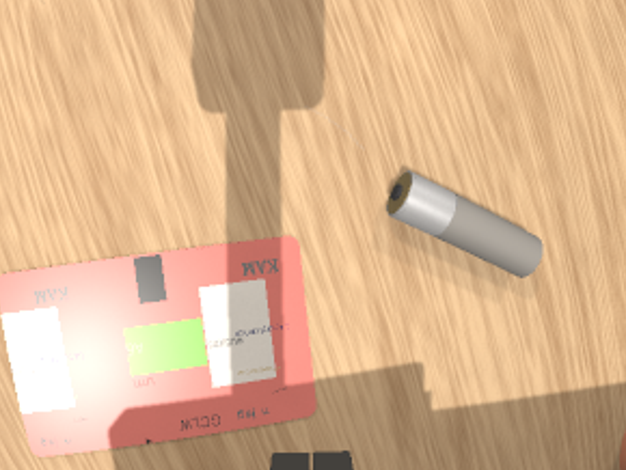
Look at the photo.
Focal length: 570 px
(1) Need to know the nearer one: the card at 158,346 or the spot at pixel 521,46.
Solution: It looks like the card at 158,346 is nearer.
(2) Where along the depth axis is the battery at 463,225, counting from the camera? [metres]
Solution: That's 0.159 metres.
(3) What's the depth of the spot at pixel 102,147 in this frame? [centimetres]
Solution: That's 14.6 centimetres.
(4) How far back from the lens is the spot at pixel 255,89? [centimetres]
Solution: 15.6 centimetres or so.
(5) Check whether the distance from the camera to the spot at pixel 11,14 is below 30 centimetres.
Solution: yep
